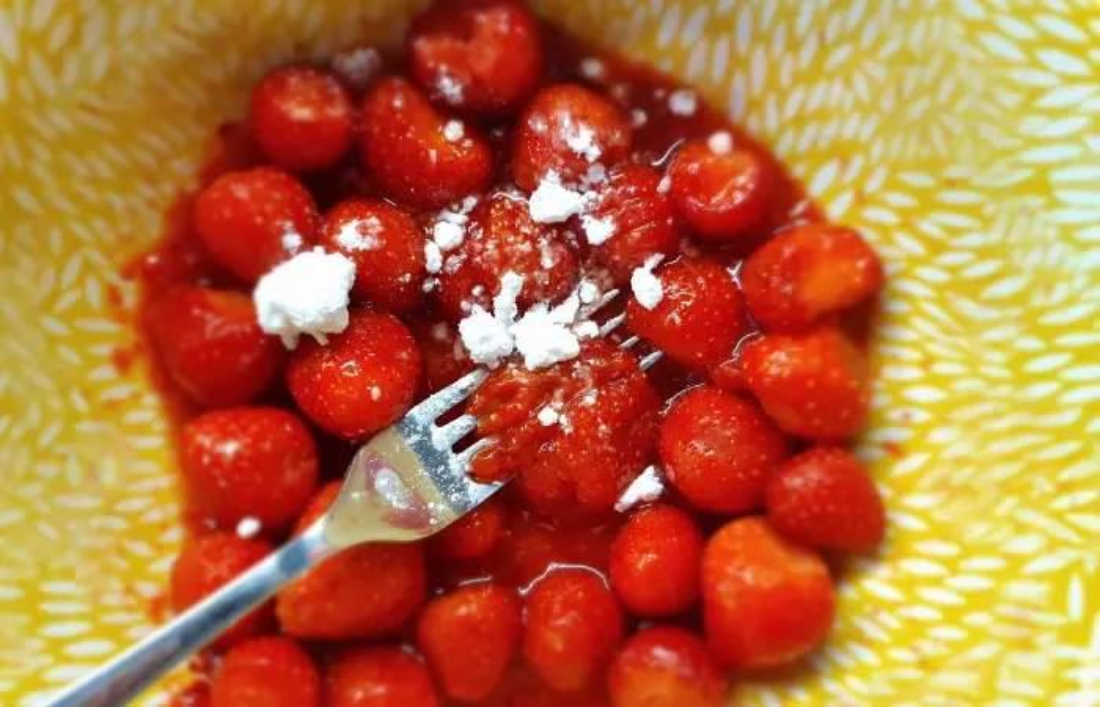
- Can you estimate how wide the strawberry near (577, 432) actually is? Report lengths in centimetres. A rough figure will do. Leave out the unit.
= 3
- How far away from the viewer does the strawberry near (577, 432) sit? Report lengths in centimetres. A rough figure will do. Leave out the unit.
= 34
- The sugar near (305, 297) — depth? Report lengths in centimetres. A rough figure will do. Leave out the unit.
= 32
